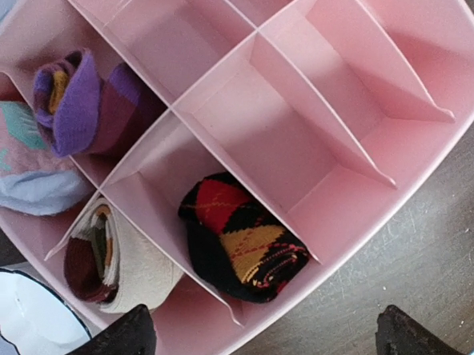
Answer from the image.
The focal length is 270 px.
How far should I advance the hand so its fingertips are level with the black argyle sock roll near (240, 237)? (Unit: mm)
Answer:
Looks like 56 mm.
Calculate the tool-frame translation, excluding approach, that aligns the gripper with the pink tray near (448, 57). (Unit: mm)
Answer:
Move the gripper 135 mm right and 110 mm up.
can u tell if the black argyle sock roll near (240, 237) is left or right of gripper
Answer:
Left, judging by the image.
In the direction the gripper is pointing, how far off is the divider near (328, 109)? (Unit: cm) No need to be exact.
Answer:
About 8 cm.
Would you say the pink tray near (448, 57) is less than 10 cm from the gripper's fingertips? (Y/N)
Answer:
N
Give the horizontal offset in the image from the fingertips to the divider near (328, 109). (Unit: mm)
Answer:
32 mm right, roughly.
